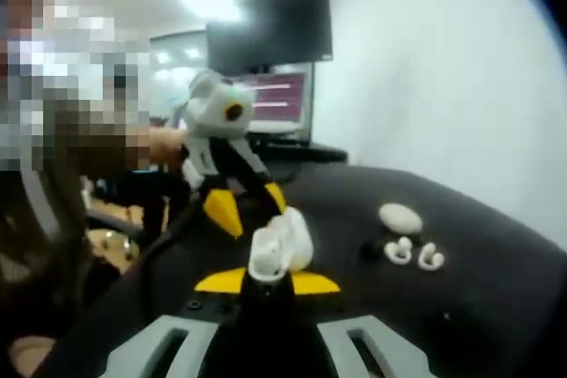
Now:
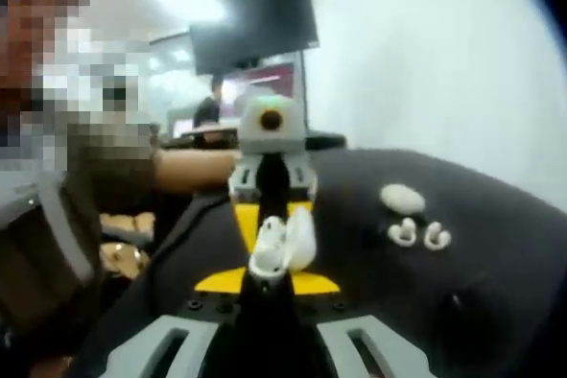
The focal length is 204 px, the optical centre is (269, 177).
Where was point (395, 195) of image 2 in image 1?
[393, 214]
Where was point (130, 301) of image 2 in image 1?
[122, 291]
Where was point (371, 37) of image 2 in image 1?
[384, 57]
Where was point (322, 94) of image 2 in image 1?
[329, 108]
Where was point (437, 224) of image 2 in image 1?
[432, 246]
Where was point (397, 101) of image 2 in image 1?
[403, 122]
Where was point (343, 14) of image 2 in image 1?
[359, 31]
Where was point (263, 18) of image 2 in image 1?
[280, 26]
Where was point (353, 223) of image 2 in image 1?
[351, 237]
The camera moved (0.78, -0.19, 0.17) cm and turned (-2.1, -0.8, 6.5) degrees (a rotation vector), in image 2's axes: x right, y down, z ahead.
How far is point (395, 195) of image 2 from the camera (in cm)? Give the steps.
Same point in image 1: (393, 214)
Lens distortion: too large to triangulate
Estimated depth ≈ 20.3 cm
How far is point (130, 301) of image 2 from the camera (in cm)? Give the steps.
Same point in image 1: (122, 291)
Lens distortion: too large to triangulate
Estimated depth ≈ 9.8 cm
